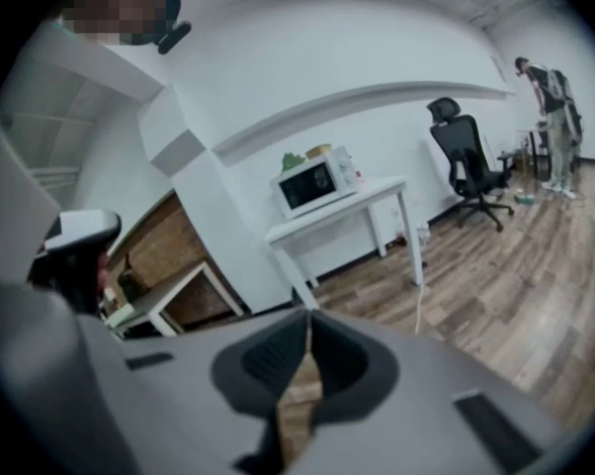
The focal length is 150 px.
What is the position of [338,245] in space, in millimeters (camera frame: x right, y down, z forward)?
(378, 70, 1361)

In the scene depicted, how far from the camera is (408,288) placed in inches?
35.16

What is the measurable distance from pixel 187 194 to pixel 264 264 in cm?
82.4

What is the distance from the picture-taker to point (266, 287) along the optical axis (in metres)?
1.272

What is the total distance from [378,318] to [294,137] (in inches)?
57.47

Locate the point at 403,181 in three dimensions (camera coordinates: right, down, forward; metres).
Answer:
(0.536, -0.289, 0.644)

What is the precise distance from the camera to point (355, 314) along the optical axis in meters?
0.947

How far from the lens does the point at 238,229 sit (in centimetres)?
111.8

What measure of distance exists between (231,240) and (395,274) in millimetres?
1342

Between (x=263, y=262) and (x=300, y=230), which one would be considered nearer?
(x=300, y=230)

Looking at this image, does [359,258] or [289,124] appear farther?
[359,258]

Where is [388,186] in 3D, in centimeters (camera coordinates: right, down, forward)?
(44.4, -25.4, 65.2)

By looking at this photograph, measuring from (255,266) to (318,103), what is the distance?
1.395 meters

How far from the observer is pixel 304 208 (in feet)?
2.654

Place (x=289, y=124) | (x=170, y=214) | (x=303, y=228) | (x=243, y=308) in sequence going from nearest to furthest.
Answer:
(x=303, y=228) → (x=289, y=124) → (x=170, y=214) → (x=243, y=308)

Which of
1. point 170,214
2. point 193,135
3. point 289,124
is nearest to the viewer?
point 193,135

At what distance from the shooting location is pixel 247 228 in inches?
44.02

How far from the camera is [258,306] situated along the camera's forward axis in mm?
1335

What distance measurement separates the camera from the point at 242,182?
1193 millimetres

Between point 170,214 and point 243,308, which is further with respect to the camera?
point 243,308

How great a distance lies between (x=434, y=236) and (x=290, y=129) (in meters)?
1.649

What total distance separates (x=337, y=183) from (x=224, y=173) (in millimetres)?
888

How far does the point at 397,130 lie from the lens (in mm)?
1046
